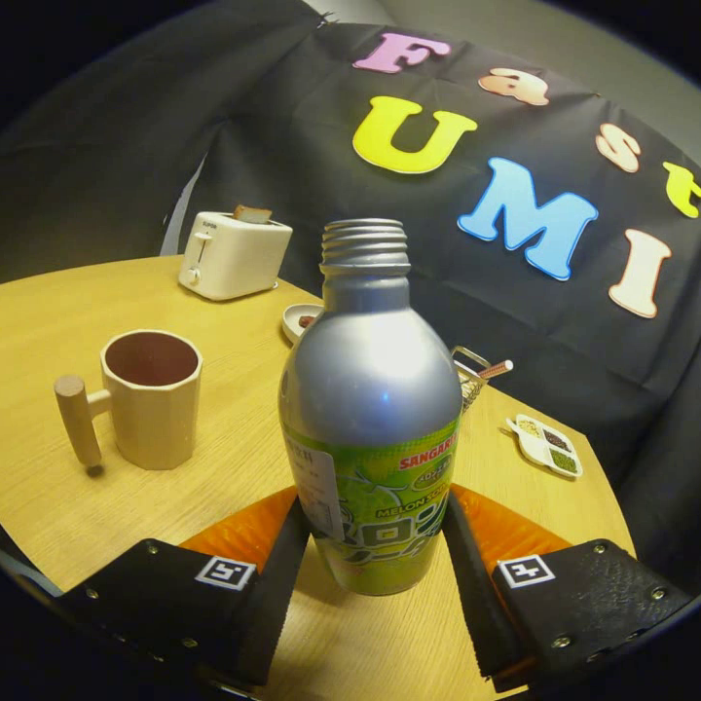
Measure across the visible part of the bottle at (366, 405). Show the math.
Physical size ≈ 5.4 cm
Edges: (280, 392), (458, 419)
Size in pixels = √((458 - 280)² + (419 - 392)²) = 180 px
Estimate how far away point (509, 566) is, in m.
0.068
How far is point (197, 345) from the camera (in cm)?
40.4
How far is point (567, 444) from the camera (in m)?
0.497
